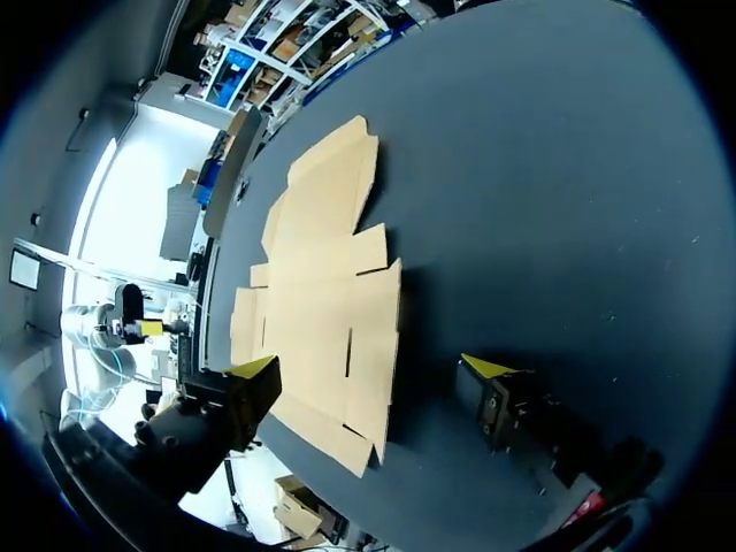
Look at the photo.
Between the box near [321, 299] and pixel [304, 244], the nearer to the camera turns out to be the box near [321, 299].
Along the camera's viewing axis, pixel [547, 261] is 11.3cm out.
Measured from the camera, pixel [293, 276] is 30.0cm away.
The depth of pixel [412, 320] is 17.0cm.
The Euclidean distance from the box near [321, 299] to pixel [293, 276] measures 7.3cm.
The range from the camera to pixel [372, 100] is 27.4cm.
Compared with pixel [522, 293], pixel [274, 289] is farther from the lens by 21.4cm.
